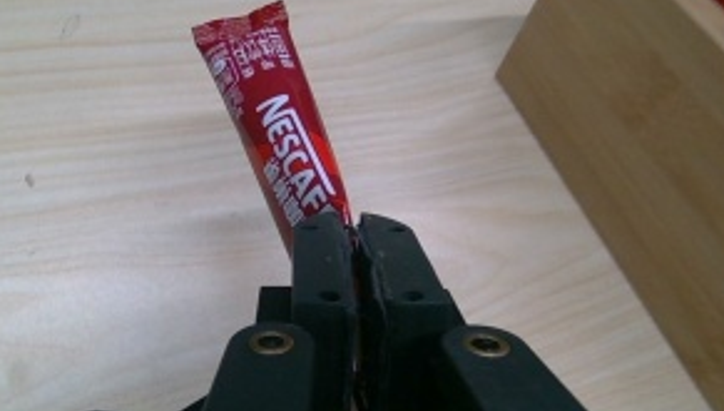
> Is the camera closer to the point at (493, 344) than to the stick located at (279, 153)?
yep
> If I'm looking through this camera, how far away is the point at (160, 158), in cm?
18.9 cm
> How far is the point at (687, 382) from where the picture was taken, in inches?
7.3 in
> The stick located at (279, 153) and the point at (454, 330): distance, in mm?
66 mm
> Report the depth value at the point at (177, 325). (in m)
0.155 m
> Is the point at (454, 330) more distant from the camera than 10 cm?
nope
